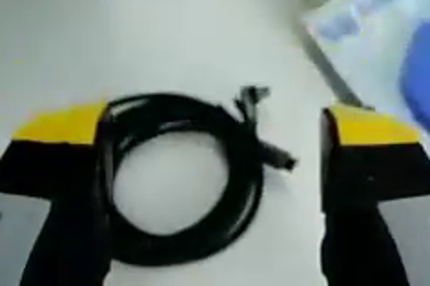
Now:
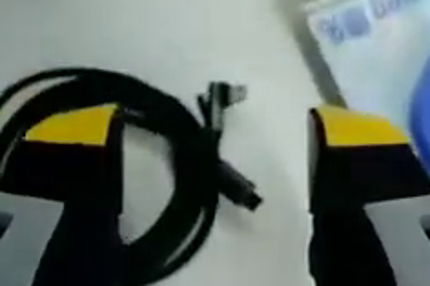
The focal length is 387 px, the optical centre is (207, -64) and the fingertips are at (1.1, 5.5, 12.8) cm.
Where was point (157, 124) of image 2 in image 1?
[204, 127]
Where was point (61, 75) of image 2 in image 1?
[128, 101]
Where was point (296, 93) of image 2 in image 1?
[308, 86]
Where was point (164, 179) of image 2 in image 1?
[218, 168]
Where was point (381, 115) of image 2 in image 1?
[389, 114]
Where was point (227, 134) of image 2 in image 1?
[261, 123]
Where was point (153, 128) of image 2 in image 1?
[202, 129]
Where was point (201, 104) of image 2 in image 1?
[237, 105]
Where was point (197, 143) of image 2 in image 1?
[241, 136]
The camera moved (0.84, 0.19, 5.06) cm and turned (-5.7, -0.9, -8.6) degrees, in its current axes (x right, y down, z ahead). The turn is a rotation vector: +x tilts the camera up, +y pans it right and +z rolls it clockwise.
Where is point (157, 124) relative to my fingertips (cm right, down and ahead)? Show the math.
In image 1: (204, 127)
Lens distortion: large, but it has little effect on this depth
Corrected for the turn = (204, 127) rotated by (5.7, 0.9, 8.6) degrees = (186, 79)
Shift in y = 79 - 124 = -45 px
Pixels from centre = 79 - (-64) = 143 px
Depth = (focal length * move down - pixels from centre * move ahead) / shift = (387 * 0.19 - 143 * 5.06) / (-45) = (73.53 - 723.58) / (-45) = -650.05 / (-45) = 14.4 cm
Right of the camera ~ -2.1 cm
Down from the camera ~ 7.7 cm
From the fingertips = (right, down, depth) - fingertips = (-2.1, 7.7, 14.4) - (1.1, 5.5, 12.8) = (-3.2, 2.2, 1.6) cm
Would closing now pinch that exact spot? no
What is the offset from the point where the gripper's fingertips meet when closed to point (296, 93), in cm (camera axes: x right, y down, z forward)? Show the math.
In image 1: (308, 86)
Lens distortion: too large to triangulate
Estimated depth ~ 17.0 cm
Right of the camera ~ 4.2 cm
Down from the camera ~ 7.5 cm
From the fingertips = (right, down, depth) - fingertips = (4.2, 7.5, 17.0) - (1.1, 5.5, 12.8) = (3.1, 2.0, 4.2) cm
Would closing now pinch that exact spot? no
